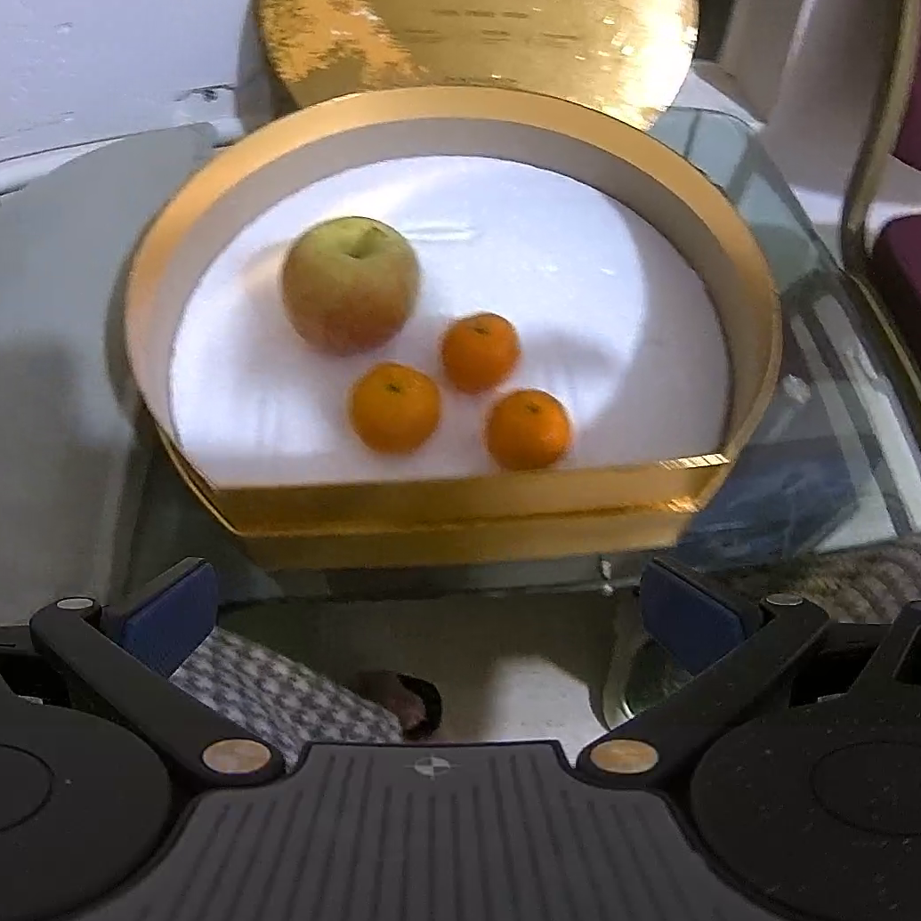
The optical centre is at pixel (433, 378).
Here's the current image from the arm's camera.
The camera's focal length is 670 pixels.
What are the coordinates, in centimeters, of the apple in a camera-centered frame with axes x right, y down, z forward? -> (-4.4, -6.2, 33.2)
